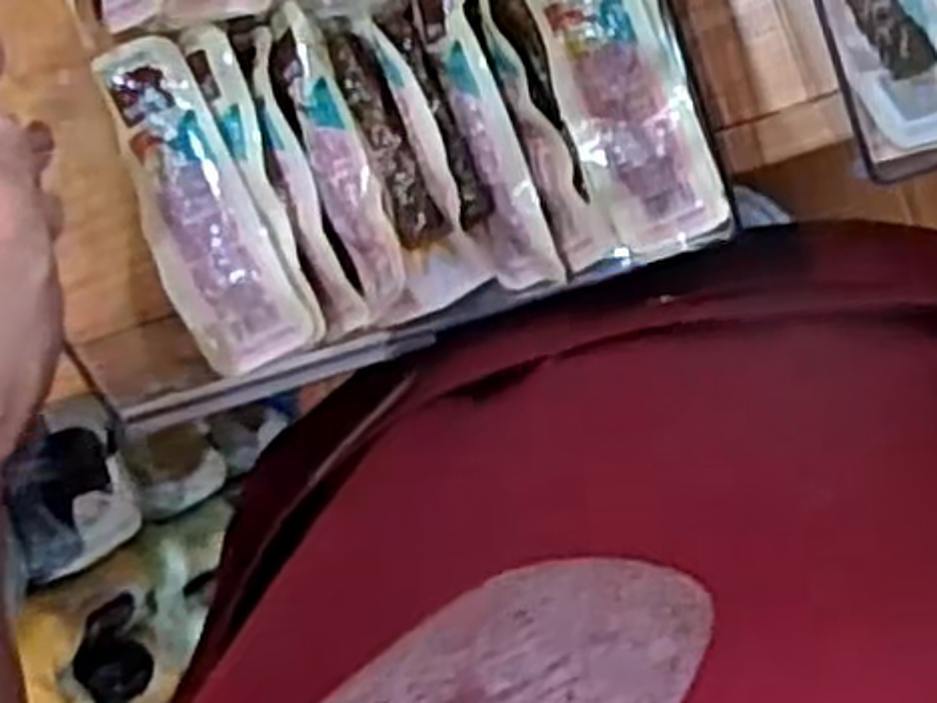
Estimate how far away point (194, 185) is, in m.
0.464
